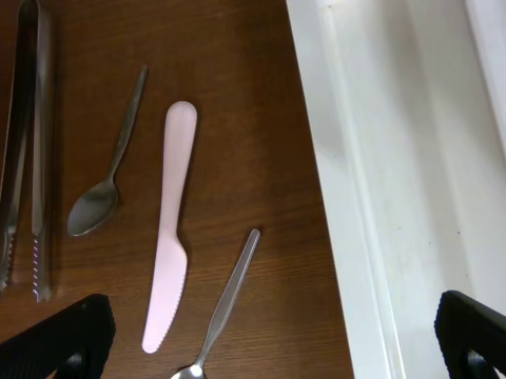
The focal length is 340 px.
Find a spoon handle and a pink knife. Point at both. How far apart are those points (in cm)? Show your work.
Spoon handle: pixel (132, 111), depth ≈ 25.8 cm
Pink knife: pixel (181, 116), depth ≈ 24.6 cm
Offset in the image plane ≈ 4.1 cm
Depth offset = 25.8 - 24.6 = 1.2 cm
Total distance = sqrt(offset in the image plane^2 + depth offset^2) = sqrt(4.1^2 + 1.2^2) = 4.3 cm
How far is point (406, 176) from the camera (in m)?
0.217
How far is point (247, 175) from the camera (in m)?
0.237
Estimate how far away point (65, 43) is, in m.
0.275
